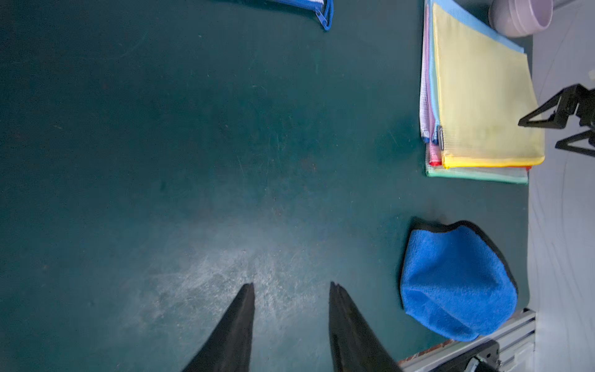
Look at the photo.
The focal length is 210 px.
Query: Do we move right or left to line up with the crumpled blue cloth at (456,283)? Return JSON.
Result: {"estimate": "right"}
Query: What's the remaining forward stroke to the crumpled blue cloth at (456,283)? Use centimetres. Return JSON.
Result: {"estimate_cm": 12.1}
